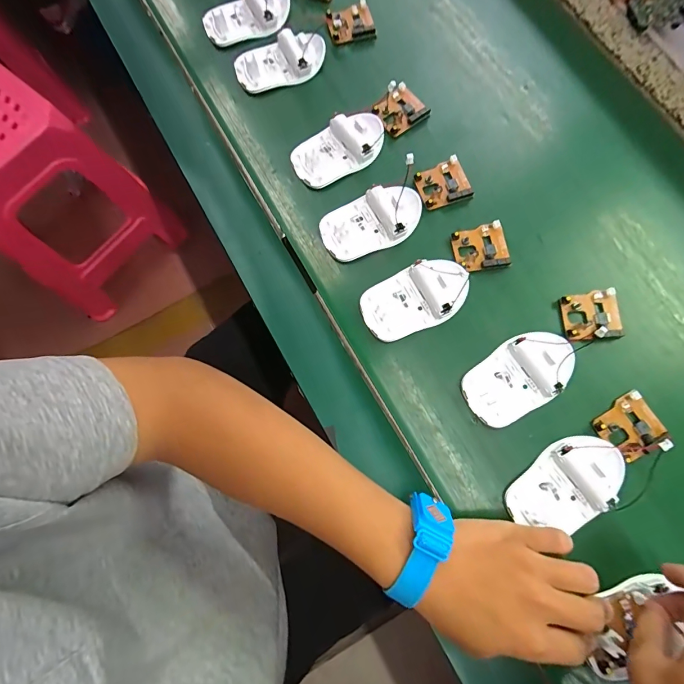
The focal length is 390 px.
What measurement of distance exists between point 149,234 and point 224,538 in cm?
104.3

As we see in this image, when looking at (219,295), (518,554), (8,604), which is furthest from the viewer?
(219,295)

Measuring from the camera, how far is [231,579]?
381 mm

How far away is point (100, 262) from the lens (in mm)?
1074

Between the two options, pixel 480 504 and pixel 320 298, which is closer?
pixel 480 504

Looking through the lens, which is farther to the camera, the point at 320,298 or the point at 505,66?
the point at 505,66

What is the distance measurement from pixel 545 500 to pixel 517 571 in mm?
75

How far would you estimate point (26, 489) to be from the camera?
0.208 metres

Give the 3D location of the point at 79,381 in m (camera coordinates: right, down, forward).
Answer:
(-0.162, 0.024, 0.239)

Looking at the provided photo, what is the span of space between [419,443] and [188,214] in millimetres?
1473

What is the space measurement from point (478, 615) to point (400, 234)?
11.85 inches

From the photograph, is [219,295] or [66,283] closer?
[66,283]

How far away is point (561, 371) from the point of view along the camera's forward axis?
320 mm

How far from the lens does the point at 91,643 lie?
8.98 inches

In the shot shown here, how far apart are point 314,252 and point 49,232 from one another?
37.12 inches

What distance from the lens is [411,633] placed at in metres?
0.949

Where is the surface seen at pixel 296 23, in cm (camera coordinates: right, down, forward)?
(-5.0, -34.8, 42.3)

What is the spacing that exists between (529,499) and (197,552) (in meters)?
0.315

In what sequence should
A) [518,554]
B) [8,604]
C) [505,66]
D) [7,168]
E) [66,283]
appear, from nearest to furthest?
[8,604]
[518,554]
[505,66]
[7,168]
[66,283]

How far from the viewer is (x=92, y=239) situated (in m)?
1.021

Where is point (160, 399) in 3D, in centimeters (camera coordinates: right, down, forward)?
(-12.8, 4.0, 27.5)

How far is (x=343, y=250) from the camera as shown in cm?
36.2

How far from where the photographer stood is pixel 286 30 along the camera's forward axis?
424 mm
